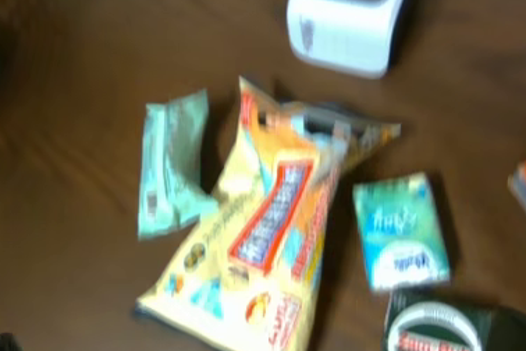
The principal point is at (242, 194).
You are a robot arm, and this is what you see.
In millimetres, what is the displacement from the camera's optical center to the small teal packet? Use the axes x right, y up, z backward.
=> (109, -23, -306)
